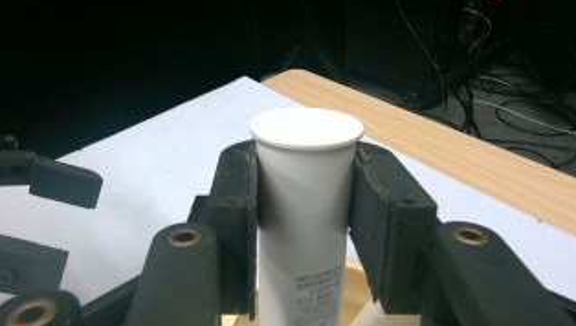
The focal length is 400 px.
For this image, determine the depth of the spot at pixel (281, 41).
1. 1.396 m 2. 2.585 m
1

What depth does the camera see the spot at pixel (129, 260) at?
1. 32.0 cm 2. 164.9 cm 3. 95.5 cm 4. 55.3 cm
1

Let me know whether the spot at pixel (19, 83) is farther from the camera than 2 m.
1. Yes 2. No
2

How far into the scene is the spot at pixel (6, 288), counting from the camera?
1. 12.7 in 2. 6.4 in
2

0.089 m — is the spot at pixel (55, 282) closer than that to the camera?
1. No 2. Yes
1

